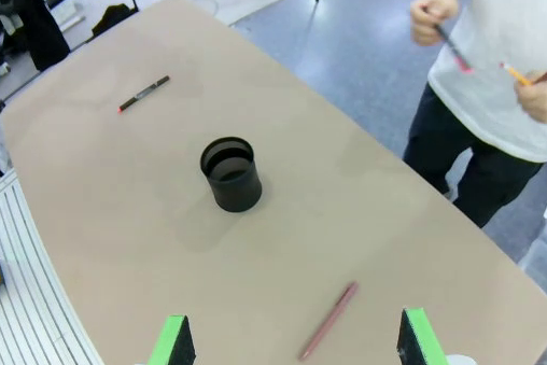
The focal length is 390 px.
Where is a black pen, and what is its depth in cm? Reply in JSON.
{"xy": [144, 94], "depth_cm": 77.5}
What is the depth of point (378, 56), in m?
2.123
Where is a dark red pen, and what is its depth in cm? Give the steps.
Position in the image: (331, 320)
Edges: (300, 361), (355, 283)
Span in pixels = sqrt((355 - 300)**2 + (361 - 283)**2) = 95 px
Real span ~ 14.0 cm
Distance = focal length * real span / span in pixels = 390 * 14.0 / 95 = 57.5 cm
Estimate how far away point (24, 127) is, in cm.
77.5
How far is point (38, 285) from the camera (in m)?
0.739
